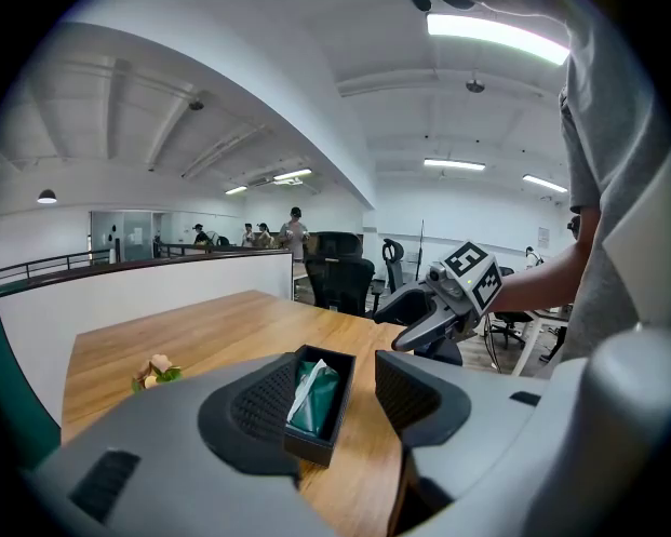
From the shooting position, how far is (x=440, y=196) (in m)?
3.628

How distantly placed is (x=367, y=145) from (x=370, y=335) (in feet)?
13.253

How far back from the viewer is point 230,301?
80.3 cm

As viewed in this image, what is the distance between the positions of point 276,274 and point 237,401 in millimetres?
1309

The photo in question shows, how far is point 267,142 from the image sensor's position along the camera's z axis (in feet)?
10.180

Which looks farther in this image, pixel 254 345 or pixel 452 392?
pixel 254 345

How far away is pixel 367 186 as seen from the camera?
351.9 cm

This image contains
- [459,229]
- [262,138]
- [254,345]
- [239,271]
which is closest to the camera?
[254,345]

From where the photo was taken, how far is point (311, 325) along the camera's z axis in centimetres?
65.5

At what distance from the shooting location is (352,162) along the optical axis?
2589 millimetres

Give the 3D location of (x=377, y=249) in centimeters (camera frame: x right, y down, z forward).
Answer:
(120.1, -55.7, 452.9)

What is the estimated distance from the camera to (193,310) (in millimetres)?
634

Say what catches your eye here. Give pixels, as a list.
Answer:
- low partition wall (151,291)

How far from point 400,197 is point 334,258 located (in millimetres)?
3992

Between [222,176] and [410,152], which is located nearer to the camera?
[410,152]

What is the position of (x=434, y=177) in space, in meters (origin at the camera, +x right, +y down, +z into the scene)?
(2.663, -2.438, 3.638)

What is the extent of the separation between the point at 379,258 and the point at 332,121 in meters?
3.497

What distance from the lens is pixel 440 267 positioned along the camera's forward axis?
0.764 ft
